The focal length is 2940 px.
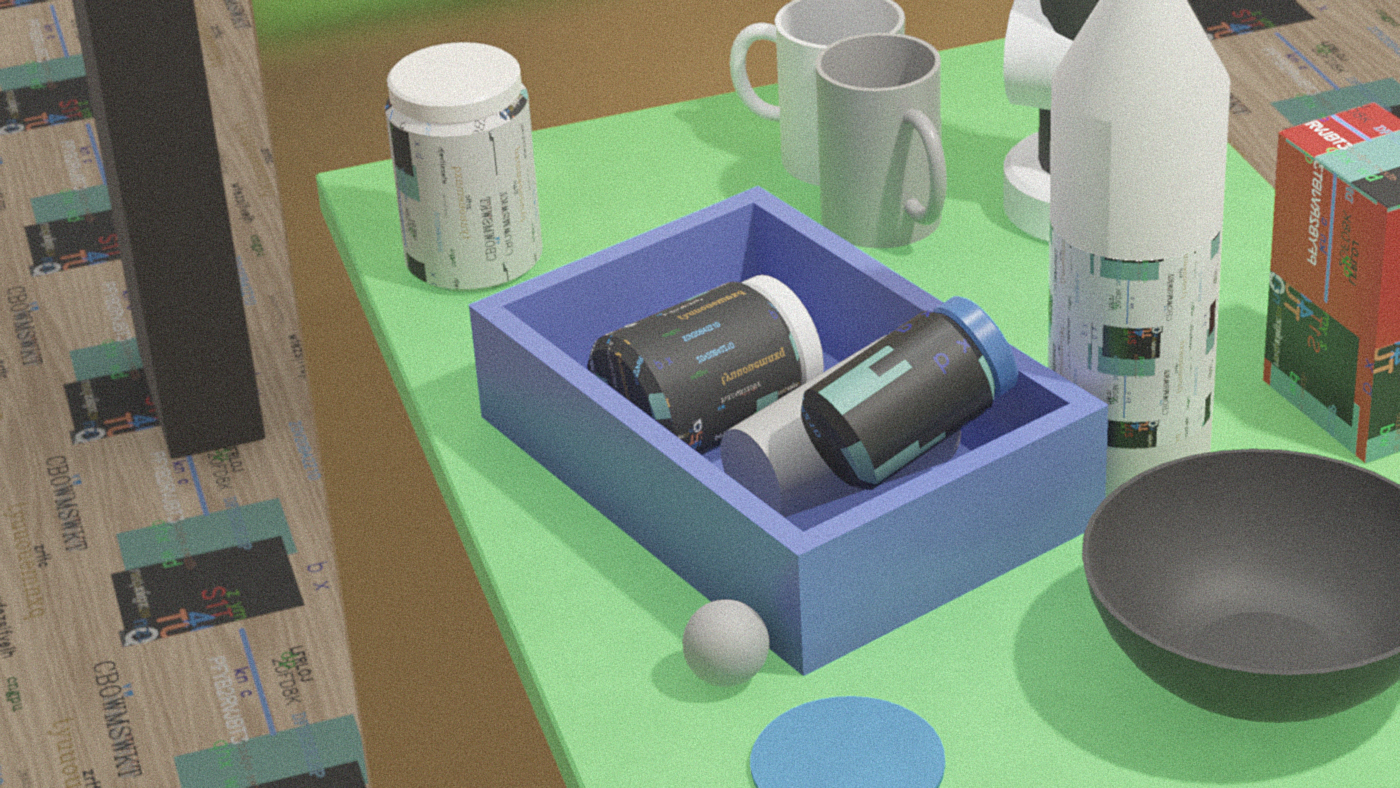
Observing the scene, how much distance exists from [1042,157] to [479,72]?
0.346 metres

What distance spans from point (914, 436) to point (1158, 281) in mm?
146

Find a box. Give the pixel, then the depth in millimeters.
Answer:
(1338, 278), 1550 millimeters

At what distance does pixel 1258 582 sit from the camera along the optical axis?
148.2cm

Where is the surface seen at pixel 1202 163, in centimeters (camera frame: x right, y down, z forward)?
(24.8, -11.4, 144.9)

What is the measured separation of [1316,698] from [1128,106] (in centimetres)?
30.0

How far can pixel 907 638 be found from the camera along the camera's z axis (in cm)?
147.6

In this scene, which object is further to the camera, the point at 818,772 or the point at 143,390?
the point at 143,390

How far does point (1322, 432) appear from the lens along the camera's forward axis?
160.6cm

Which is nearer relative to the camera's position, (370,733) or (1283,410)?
(1283,410)

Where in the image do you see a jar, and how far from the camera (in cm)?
[463, 167], 172.2 cm

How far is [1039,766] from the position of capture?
1.390 m

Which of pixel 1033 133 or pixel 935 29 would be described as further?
pixel 935 29

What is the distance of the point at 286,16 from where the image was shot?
1.978 metres

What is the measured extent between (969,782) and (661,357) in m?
0.305

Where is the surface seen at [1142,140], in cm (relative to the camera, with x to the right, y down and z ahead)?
(21.6, -12.4, 143.2)

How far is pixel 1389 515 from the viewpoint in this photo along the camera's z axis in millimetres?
1454

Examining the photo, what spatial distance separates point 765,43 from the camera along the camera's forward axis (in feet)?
6.900

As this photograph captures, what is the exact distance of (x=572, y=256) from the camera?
1.804 meters
